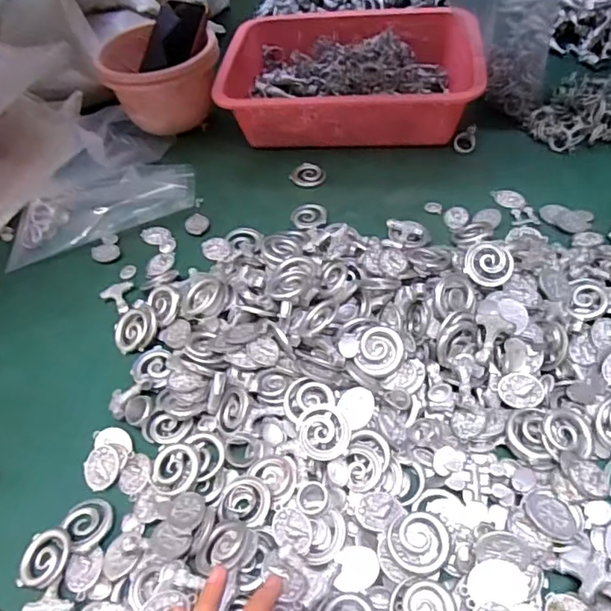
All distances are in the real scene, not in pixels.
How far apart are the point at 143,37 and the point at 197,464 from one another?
57.4 cm

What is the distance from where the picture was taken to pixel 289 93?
2.300 ft

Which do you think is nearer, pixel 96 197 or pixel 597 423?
pixel 597 423

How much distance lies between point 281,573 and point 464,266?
0.274m

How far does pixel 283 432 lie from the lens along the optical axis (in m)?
0.428

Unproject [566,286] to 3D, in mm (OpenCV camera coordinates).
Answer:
(217, -16, 470)

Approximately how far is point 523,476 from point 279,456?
0.558 ft

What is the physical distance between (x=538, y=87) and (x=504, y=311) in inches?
14.60

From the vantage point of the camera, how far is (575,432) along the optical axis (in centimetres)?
39.4

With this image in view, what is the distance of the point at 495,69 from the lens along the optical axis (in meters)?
0.671

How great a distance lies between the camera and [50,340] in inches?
20.71

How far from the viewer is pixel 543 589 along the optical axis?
1.108 feet

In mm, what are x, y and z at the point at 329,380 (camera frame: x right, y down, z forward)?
(18, 56, 424)

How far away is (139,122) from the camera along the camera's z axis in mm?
680

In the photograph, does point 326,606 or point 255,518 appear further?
point 255,518

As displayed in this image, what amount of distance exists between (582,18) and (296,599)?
829 millimetres

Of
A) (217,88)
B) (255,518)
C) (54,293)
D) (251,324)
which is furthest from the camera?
(217,88)

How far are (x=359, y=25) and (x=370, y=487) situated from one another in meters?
0.743

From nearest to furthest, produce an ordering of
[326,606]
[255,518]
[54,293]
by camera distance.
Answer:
[326,606] → [255,518] → [54,293]

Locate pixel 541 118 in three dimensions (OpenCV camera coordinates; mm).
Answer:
(273, -217, 656)

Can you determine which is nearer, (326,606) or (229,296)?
(326,606)

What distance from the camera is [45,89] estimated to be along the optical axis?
0.680 metres

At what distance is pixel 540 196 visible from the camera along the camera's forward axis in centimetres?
59.9
